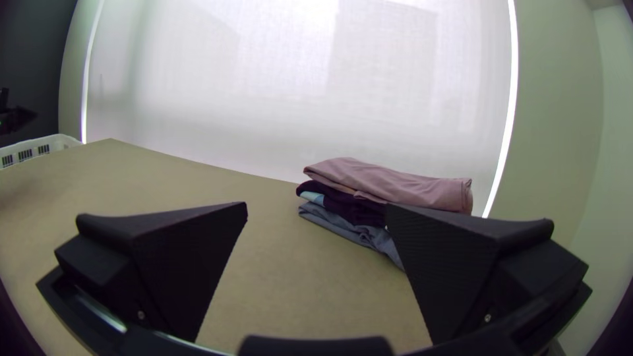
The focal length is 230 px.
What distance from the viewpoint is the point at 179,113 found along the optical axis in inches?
25.10

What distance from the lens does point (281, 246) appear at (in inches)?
12.26

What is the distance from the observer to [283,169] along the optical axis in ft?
2.067

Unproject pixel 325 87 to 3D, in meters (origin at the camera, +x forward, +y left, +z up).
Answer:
(0.583, -0.022, 0.169)

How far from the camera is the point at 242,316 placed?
0.174m

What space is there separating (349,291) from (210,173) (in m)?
0.458

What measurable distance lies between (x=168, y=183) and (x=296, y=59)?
45.1 cm

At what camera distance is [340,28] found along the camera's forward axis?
549mm

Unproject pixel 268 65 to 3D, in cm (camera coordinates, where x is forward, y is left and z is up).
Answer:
(58.7, 13.6, 23.7)

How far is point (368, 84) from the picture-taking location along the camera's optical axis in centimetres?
57.1

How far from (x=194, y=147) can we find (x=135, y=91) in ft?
1.246

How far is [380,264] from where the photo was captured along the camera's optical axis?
0.292m

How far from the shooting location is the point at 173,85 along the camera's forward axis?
62.5 cm

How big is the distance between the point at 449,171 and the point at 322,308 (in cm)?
55.4

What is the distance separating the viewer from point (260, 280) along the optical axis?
23.4 centimetres

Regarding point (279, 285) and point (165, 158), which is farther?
point (165, 158)

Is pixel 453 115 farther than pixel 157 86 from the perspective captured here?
No

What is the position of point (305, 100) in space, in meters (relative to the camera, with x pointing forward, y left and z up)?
(0.594, 0.031, 0.135)

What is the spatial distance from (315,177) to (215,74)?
1.454 ft

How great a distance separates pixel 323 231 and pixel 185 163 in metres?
0.453

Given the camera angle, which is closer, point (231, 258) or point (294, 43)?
point (231, 258)

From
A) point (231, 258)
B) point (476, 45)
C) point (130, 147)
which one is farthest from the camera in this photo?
point (130, 147)

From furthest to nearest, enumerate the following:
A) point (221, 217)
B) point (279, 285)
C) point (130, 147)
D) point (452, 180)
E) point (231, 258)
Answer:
point (130, 147) > point (452, 180) > point (231, 258) > point (279, 285) > point (221, 217)
